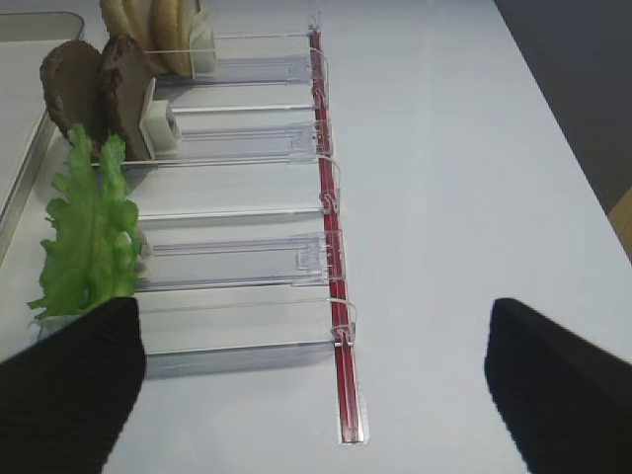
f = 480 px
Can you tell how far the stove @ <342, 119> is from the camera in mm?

I can't see the stove here.

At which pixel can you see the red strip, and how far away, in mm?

<332, 244>, 342 mm

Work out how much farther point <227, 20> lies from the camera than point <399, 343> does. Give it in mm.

219 mm, approximately.

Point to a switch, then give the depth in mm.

This image doesn't seem to have a switch in it.

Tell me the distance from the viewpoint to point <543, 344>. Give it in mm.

It's roughly 95 mm from the lens.

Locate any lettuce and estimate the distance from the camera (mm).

<89, 232>, 252 mm

